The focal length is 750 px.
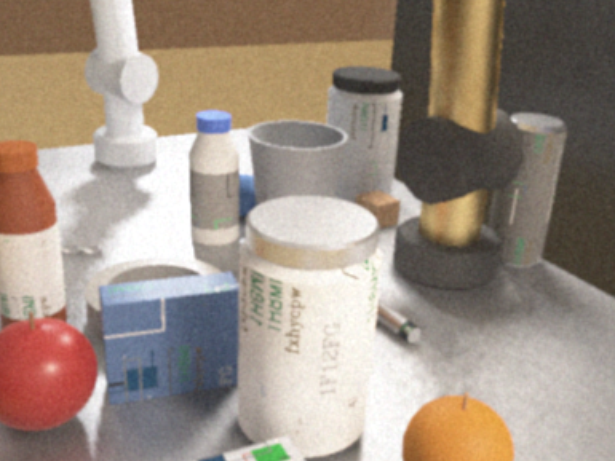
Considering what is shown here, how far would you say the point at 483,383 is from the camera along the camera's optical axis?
0.515m

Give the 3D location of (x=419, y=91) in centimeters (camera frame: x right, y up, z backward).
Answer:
(16.5, 20.5, -110.9)

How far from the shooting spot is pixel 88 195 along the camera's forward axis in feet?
2.628

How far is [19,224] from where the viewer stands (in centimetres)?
50.8

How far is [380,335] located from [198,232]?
0.220m

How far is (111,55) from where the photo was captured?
0.841 meters

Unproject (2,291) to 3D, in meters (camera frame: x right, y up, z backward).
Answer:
(-0.213, -0.043, -0.531)

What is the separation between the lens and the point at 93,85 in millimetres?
869

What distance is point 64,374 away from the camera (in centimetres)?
42.6

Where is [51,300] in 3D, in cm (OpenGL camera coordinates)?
(-18.3, -5.0, -54.2)

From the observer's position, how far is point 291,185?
0.668 m

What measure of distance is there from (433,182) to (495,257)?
0.091m

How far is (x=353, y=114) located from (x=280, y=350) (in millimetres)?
404

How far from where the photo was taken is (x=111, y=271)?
1.939 feet

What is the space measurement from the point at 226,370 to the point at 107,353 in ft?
0.256

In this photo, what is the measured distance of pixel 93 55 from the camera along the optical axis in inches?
34.01
